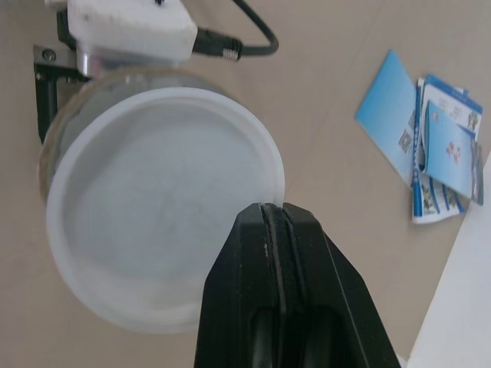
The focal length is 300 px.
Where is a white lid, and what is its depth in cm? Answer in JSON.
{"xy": [152, 185], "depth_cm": 9.6}
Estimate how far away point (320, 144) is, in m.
0.318
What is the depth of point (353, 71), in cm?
33.4
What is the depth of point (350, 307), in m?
0.058
